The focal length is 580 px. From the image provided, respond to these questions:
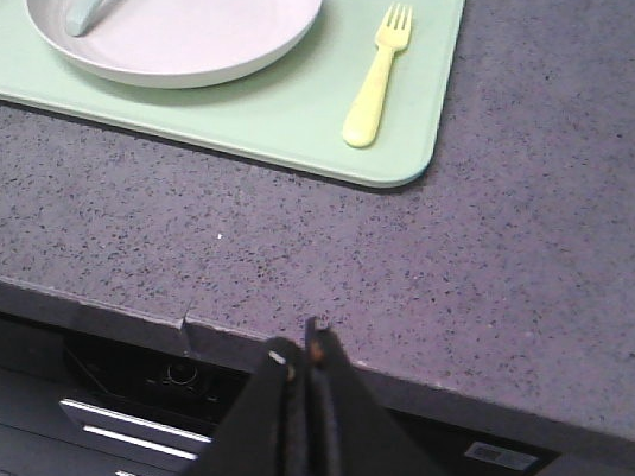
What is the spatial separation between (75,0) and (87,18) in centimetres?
3.7

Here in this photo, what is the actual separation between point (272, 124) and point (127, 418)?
1.012ft

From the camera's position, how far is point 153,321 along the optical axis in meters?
0.309

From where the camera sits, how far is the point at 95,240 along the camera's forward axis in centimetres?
33.6

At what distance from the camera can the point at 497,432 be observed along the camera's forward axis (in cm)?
31.6

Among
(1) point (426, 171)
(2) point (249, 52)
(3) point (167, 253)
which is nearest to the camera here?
(3) point (167, 253)

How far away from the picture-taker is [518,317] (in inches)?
12.75

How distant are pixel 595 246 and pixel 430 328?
0.119 m

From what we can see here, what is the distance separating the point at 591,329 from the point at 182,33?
0.347 m

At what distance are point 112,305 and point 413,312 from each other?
0.163 m

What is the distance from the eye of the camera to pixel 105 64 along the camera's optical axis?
378 mm

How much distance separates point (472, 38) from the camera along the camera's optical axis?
18.56 inches

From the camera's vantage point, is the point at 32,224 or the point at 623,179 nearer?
the point at 32,224

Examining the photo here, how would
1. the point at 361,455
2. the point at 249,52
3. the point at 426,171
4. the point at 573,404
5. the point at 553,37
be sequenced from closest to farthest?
1. the point at 361,455
2. the point at 573,404
3. the point at 426,171
4. the point at 249,52
5. the point at 553,37

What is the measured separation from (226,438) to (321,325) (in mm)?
235

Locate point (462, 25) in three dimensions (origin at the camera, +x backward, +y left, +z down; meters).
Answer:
(-0.482, -0.118, -0.174)

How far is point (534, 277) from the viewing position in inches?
13.39

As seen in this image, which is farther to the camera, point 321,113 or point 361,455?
point 321,113

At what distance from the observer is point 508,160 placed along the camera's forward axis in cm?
39.3

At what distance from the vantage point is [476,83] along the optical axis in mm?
439

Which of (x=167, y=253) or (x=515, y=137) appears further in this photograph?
(x=515, y=137)

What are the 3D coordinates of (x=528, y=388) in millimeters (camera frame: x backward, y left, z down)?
(-301, -105, 75)

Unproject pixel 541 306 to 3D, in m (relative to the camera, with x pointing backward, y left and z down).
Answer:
(-0.329, -0.122, 0.037)
